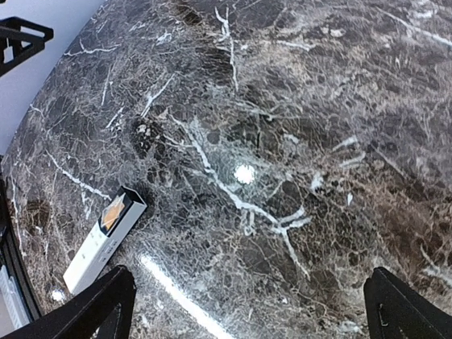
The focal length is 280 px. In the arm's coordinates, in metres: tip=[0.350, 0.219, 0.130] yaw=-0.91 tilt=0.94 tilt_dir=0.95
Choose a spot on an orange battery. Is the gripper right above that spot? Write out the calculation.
Orange battery: at (114, 214)
Spot straight below the gripper: (308, 274)
Gap right in the image ≈ -0.191 m
Gap up in the image ≈ 0.052 m
Image right, in the arm's axes = (cos(yaw), sin(yaw)) = (cos(-0.91), sin(-0.91)) = (0.614, -0.790)
Image up, in the arm's axes = (-sin(yaw), cos(yaw)) = (0.790, 0.614)
Move = gap right × image right + gap up × image up = -0.191 × (0.614, -0.790) + 0.052 × (0.790, 0.614) = (-0.076, 0.183) m
Goal = tip + move = (0.350, 0.219) + (-0.076, 0.183) = (0.274, 0.402) m
Length of the move = √((-0.076)² + 0.183²) = 0.198 m
Lined up (within 0.02 m)? 0.198 ≥ 0.02, so no
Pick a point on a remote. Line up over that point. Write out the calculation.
Remote: at (95, 252)
Spot straight below the gripper: (308, 274)
Gap right in the image ≈ -0.219 m
Gap up in the image ≈ 0.010 m
Image right, in the arm's axes = (cos(yaw), sin(yaw)) = (cos(-0.91), sin(-0.91)) = (0.614, -0.790)
Image up, in the arm's axes = (-sin(yaw), cos(yaw)) = (0.790, 0.614)
Move = gap right × image right + gap up × image up = -0.219 × (0.614, -0.790) + 0.010 × (0.790, 0.614) = (-0.127, 0.179) m
Goal = tip + move = (0.350, 0.219) + (-0.127, 0.179) = (0.223, 0.398) m
Length of the move = √((-0.127)² + 0.179²) = 0.219 m
Lined up already (within 0.02 m)? 0.219 ≥ 0.02, so no
